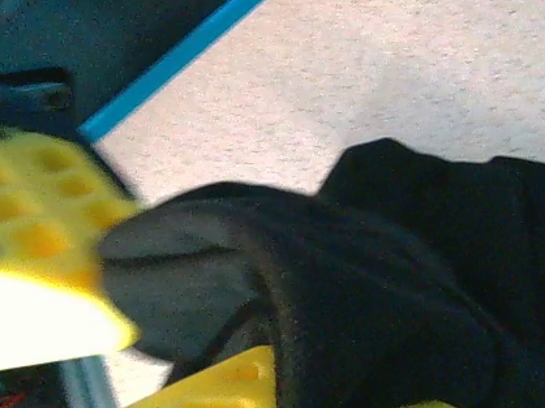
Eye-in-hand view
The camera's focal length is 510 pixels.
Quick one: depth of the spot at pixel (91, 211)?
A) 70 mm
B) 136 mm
B)

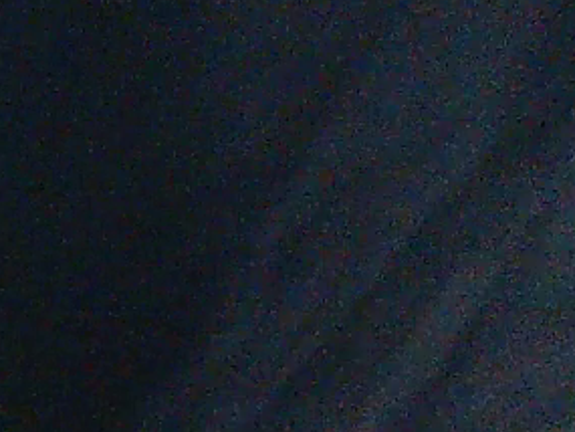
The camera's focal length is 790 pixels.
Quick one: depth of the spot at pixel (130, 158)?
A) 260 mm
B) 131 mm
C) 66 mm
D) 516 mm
B)

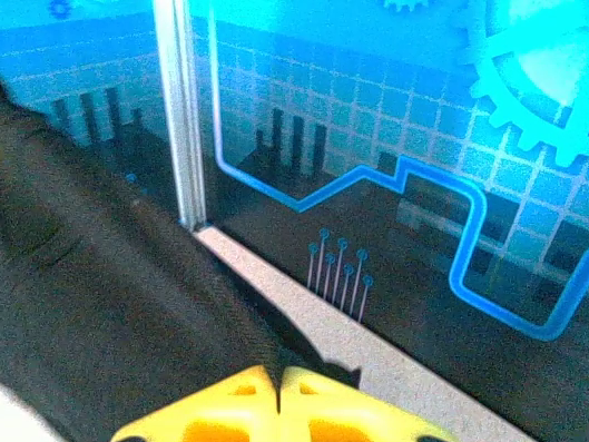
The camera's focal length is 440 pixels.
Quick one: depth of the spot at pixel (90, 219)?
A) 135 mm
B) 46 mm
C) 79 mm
A)

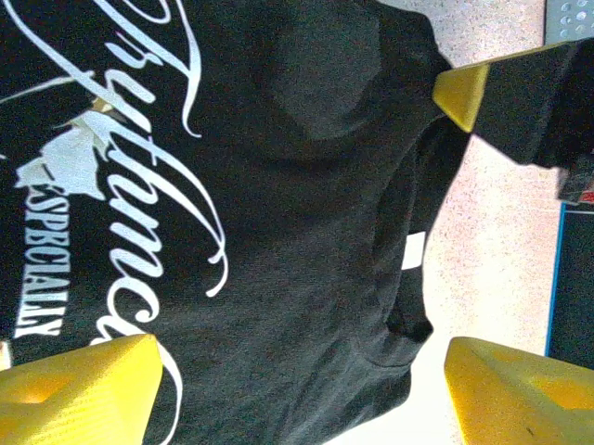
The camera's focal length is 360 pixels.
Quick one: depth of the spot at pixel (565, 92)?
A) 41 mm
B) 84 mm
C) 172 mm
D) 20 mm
C)

